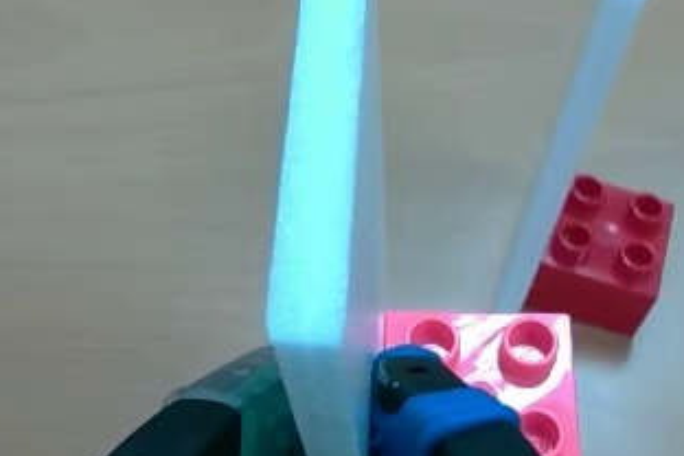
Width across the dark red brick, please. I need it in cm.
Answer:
2.9 cm
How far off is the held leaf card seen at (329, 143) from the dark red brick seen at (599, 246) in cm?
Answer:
15.2 cm
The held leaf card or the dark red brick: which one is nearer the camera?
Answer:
the held leaf card
